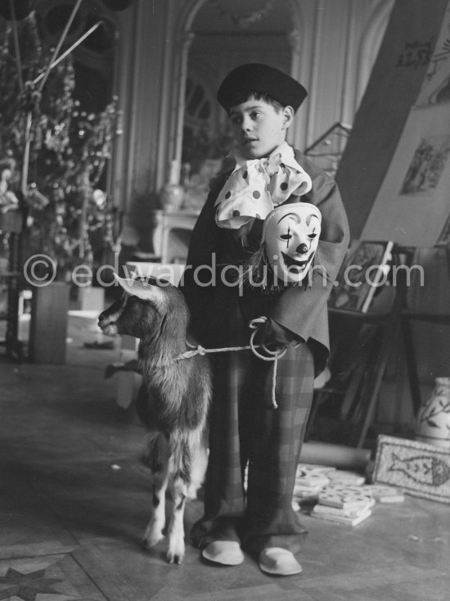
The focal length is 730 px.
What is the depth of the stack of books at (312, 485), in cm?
292.2
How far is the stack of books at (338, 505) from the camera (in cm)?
271.3
